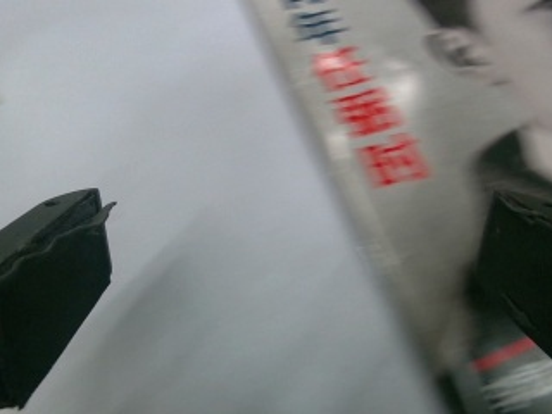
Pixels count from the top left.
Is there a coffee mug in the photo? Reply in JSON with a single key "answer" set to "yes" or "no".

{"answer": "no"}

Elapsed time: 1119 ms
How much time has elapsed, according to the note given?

The elapsed time is 1119 ms.

How far from the camera would you say the point at (81,299) is (centimeters)? Roughly is fine. Number only.

7

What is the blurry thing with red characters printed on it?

It looks like a magazine or book with a picture of a person on it.

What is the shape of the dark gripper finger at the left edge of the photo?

Blocky, with flat sides

Depth reading at the point at (390,169) (centimeters)? Roughly is fine. Number only.

12

